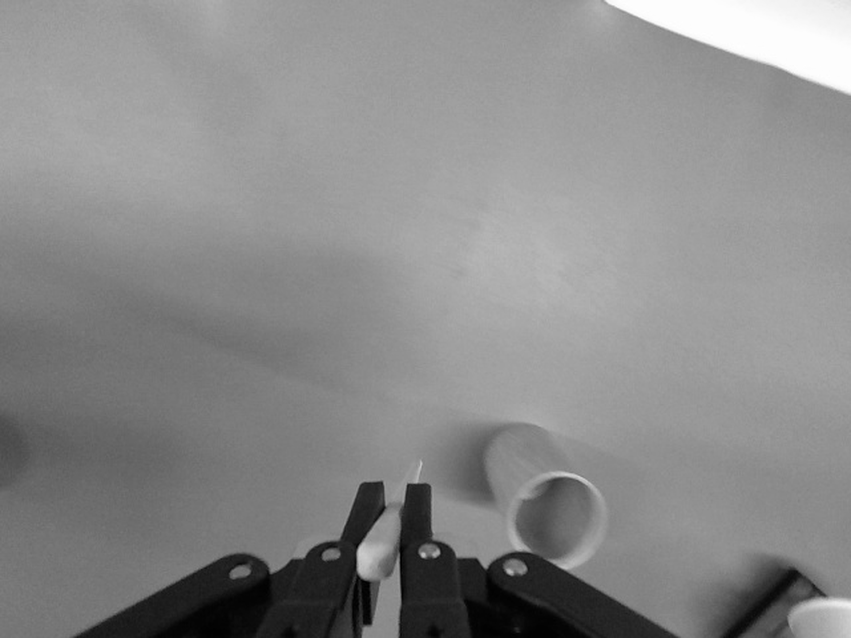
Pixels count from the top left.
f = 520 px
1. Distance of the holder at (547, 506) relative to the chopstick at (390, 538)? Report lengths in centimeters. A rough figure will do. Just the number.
41
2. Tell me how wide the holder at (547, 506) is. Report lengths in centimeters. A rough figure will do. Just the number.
7
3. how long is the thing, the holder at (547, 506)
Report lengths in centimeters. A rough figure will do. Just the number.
14
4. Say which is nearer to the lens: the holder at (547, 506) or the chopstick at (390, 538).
chopstick
